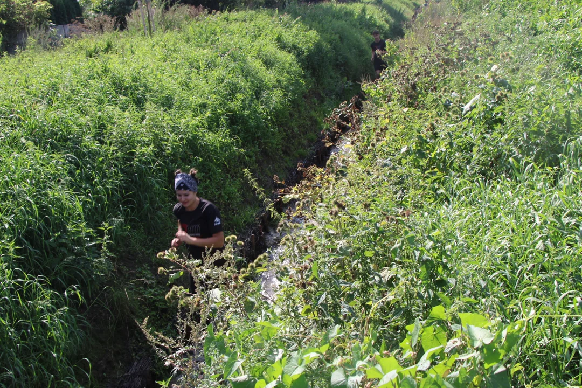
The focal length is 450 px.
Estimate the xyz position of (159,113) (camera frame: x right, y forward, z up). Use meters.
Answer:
(-1.92, 6.50, 1.17)

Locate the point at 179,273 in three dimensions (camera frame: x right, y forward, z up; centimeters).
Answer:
(-74, 298, -53)

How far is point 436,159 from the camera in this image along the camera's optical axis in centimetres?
461

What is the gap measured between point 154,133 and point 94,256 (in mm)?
2238

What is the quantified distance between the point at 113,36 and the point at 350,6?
1350 cm

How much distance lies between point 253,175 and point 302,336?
17.1ft

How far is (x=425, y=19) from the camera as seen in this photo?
17734 mm

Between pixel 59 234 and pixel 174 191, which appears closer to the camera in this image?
pixel 59 234

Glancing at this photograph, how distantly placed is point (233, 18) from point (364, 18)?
26.1 ft

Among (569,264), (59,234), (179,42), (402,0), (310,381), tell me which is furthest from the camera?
(402,0)

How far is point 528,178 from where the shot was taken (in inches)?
149

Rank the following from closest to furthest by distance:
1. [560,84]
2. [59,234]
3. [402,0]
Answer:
[59,234] → [560,84] → [402,0]

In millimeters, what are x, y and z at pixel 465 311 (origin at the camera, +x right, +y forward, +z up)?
(935, 2383, -627)

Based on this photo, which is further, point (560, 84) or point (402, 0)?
point (402, 0)

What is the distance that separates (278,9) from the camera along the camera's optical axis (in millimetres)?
17641

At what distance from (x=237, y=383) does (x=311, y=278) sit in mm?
1122

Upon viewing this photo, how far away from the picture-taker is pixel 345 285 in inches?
106

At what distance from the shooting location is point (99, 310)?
4.38 metres

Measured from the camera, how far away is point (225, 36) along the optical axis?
10.9m

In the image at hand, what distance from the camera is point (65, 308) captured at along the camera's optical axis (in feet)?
12.5

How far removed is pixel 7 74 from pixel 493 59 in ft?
23.1

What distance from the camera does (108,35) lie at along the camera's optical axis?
1089cm

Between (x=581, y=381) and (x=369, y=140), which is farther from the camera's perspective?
(x=369, y=140)
